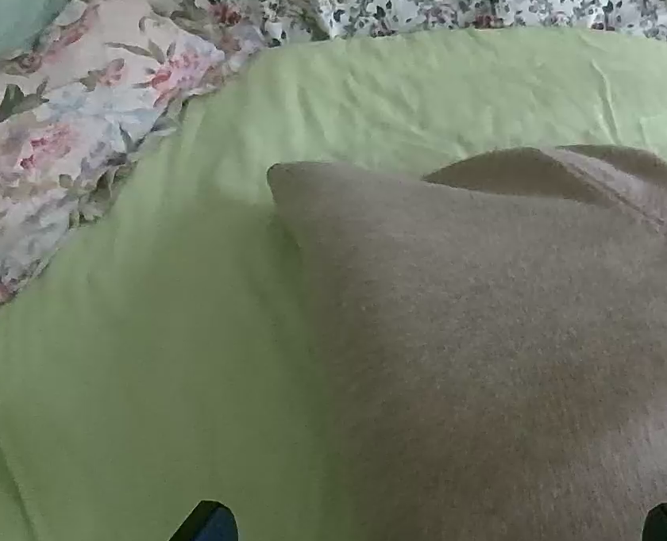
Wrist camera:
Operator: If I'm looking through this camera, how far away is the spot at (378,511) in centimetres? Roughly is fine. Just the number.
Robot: 13
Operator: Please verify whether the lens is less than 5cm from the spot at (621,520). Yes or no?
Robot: no
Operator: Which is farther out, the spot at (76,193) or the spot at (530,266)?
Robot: spot at (76,193)
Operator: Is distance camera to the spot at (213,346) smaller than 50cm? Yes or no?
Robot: yes
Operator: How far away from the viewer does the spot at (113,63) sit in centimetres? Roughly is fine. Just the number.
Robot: 46
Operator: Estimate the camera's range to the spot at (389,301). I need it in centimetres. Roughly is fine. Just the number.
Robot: 18
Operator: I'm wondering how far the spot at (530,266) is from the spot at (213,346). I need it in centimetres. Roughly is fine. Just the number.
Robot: 18
